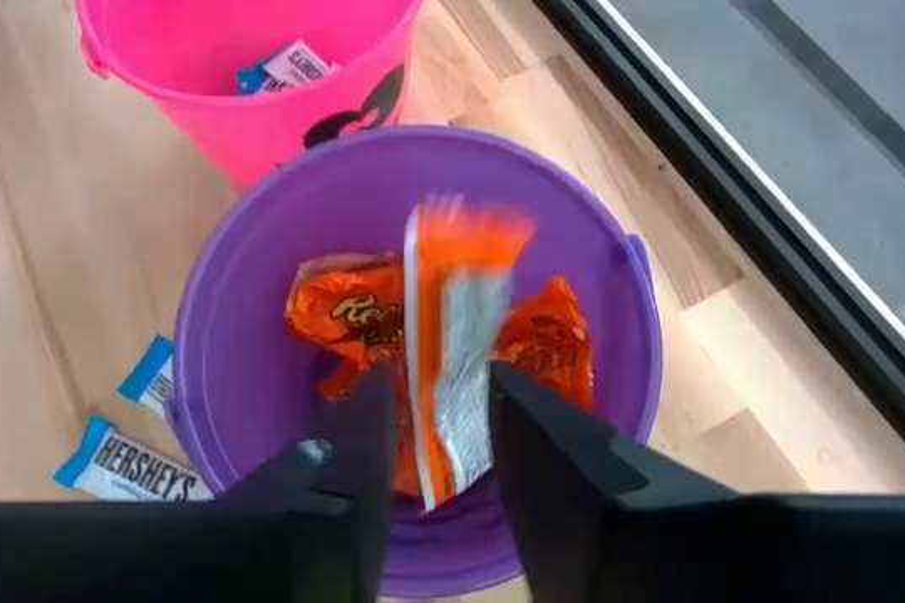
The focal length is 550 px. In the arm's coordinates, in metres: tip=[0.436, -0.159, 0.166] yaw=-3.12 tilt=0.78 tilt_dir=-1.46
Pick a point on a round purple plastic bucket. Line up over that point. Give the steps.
Round purple plastic bucket: at (330, 203)
Going straight down, the gripper lands at: (452, 416)
Error right in the image ≈ -0.042 m
Error up in the image ≈ 0.089 m
Image right, in the arm's axes = (cos(yaw), sin(yaw)) = (cos(-3.12), sin(-3.12)) = (-1.000, -0.022)
Image up, in the arm's axes = (-sin(yaw), cos(yaw)) = (0.022, -1.000)
Move = error right * image right + error up * image up = -0.042 * (-1.000, -0.022) + 0.089 * (0.022, -1.000) = (0.044, -0.088) m
Target = tip + move = (0.436, -0.159) + (0.044, -0.088) = (0.480, -0.247) m
Distance to move = sqrt(0.044^2 + (-0.088)^2) = 0.098 m
Lined up before moving (within 0.02 m)? 0.098 >= 0.02, so no
